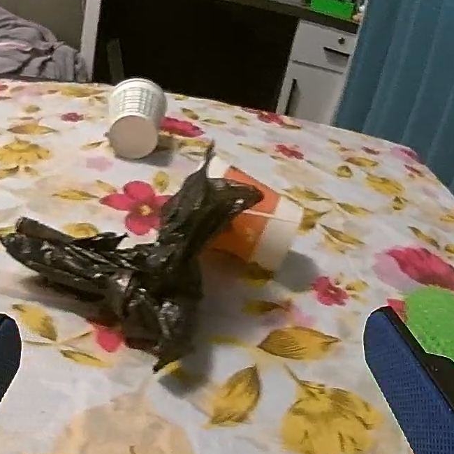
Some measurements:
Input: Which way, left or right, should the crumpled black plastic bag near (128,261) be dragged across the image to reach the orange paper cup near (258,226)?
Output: right
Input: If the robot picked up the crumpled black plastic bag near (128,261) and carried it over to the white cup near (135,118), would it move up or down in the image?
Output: up
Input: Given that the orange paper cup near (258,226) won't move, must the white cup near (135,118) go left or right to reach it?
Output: right
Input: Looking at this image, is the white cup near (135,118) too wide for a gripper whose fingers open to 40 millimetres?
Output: yes
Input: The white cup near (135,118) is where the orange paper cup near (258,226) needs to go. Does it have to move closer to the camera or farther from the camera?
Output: farther
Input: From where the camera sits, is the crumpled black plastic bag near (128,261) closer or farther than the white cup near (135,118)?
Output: closer
